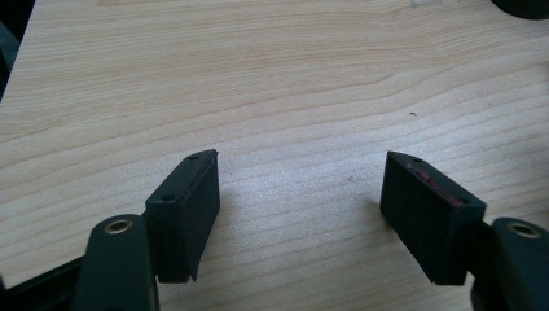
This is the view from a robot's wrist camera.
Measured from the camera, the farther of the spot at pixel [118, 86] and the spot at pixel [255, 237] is the spot at pixel [118, 86].
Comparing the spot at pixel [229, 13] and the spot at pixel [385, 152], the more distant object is the spot at pixel [229, 13].
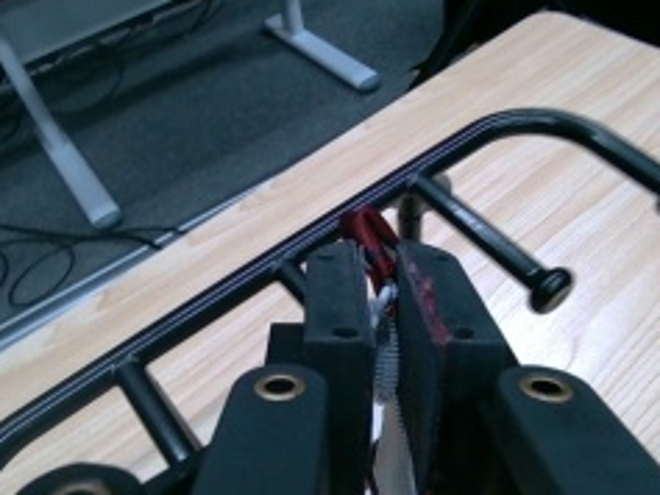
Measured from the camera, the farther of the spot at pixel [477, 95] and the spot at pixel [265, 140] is the spot at pixel [265, 140].
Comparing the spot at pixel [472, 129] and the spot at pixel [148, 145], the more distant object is the spot at pixel [148, 145].
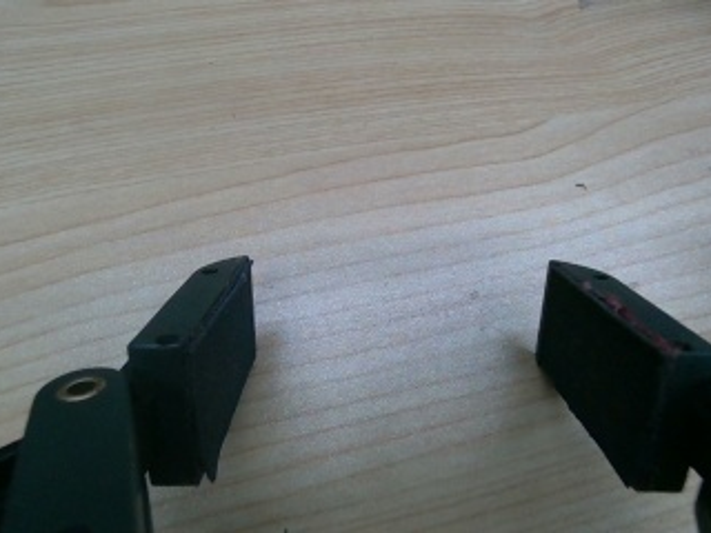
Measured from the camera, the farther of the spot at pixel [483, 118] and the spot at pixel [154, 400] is the spot at pixel [483, 118].
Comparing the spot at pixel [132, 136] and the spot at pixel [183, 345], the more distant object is the spot at pixel [132, 136].
